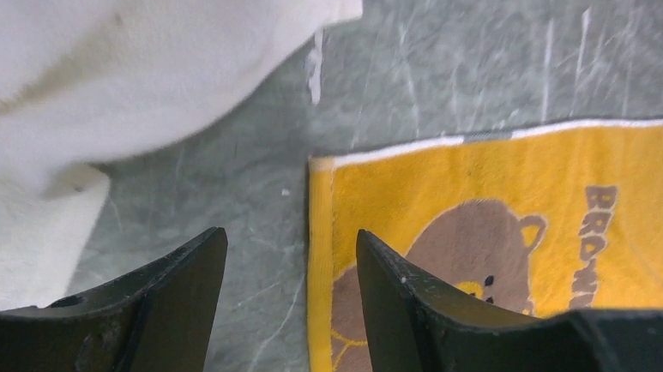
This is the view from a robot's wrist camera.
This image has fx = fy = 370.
### Estimate the camera's range to the white towel near 93,72. Answer in a sentence.
Its depth is about 0.125m.

### aligned with the white towel near 93,72 within 0.041m?
No.

### Lateral offset, tool tip to the brown-and-yellow towel near 524,211? Tell me briefly.
0.177m right, more or less.

